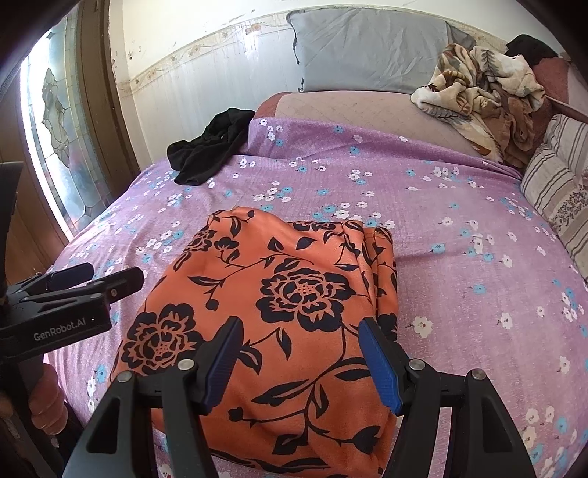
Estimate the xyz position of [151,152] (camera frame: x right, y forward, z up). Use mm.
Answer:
(-885, 1045, 642)

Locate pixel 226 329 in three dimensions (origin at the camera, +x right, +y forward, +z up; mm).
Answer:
(-33, 97, -33)

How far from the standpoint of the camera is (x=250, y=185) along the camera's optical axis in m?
0.49

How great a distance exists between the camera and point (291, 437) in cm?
10.0

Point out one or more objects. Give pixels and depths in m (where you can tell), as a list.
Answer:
- stained-glass window (55,128)
- grey pillow (367,48)
- folded orange cloth (279,320): 0.160 m
- bundled beige patterned blanket (481,92)

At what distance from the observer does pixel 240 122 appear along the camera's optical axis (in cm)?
62.3

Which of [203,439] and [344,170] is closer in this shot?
[203,439]

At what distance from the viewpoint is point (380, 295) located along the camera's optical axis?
0.18 m

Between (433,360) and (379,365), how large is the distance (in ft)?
0.44

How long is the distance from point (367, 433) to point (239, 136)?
2.463ft

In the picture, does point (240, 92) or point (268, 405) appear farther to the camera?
point (240, 92)

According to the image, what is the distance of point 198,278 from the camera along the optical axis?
20.2 centimetres

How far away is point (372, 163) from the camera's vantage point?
1.580ft

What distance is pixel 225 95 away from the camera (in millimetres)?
767

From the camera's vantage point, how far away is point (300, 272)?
0.20 metres

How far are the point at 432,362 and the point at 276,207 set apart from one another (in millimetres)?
341

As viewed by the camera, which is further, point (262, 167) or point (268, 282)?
point (262, 167)

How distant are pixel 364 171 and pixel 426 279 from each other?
0.33m
